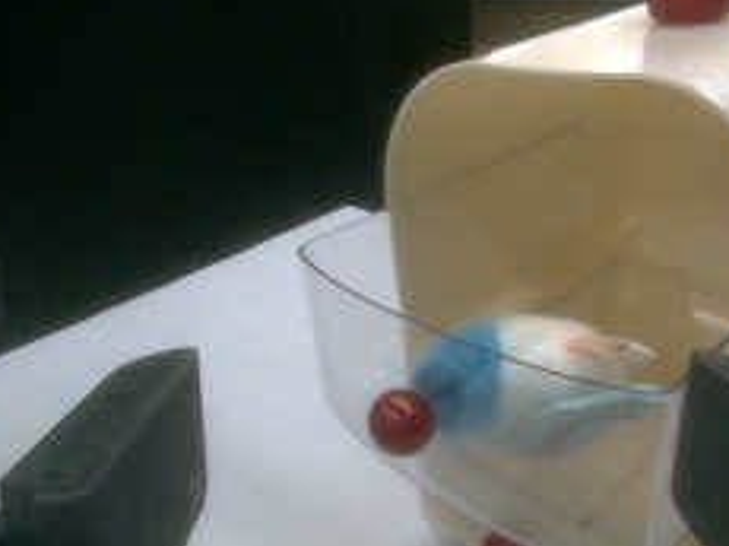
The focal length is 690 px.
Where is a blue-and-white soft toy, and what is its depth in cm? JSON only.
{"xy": [518, 379], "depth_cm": 15.2}
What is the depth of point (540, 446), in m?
0.159
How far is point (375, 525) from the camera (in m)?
0.335
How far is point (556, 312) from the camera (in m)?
0.318
